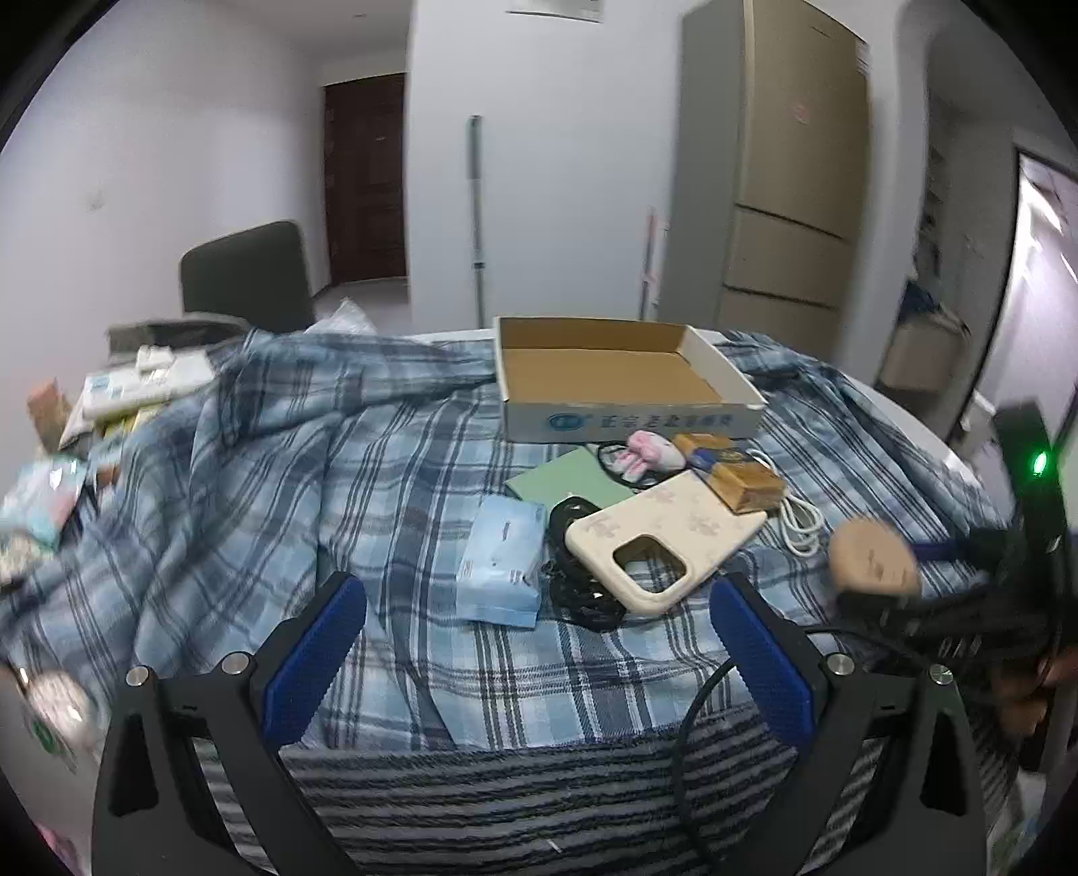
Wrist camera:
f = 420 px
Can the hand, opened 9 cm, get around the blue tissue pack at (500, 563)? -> yes
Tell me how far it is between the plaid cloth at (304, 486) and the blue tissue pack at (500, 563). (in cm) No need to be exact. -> About 15 cm apart.
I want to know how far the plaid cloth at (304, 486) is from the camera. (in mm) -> Close to 246 mm.
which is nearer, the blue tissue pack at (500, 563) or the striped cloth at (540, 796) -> The nearer one is the striped cloth.
